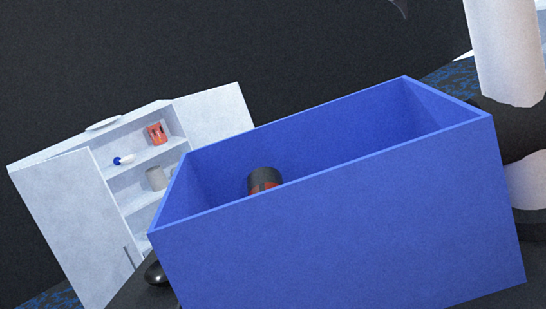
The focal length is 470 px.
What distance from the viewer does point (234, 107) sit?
2.029 metres

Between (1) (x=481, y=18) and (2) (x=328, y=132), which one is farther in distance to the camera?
(2) (x=328, y=132)

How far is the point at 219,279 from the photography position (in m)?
0.551

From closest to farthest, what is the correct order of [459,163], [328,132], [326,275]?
[459,163] → [326,275] → [328,132]

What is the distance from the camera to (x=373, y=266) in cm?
55.4

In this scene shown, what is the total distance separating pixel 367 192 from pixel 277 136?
0.305 m

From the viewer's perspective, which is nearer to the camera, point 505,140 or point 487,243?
point 487,243

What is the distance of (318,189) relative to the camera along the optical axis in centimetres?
52.2

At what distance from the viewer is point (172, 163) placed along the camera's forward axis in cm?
240.6

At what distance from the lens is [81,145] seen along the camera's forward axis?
217.0 centimetres

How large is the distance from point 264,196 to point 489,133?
25.3 cm

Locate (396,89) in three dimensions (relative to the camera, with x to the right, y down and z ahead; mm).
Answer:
(207, -109, 789)

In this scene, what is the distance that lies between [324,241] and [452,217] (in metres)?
0.149

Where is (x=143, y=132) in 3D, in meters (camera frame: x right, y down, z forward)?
(-0.636, -0.109, 2.312)

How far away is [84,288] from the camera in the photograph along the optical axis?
6.515 ft

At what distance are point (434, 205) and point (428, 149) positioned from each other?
2.68 inches

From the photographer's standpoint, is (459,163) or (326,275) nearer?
(459,163)

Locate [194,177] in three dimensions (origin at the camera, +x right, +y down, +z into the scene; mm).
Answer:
(-134, 39, 803)

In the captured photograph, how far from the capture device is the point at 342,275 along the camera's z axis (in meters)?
0.556

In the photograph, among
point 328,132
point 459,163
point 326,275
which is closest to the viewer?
point 459,163

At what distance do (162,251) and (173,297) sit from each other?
32.1 centimetres

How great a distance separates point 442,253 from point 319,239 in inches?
5.81

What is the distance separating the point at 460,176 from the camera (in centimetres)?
52.5
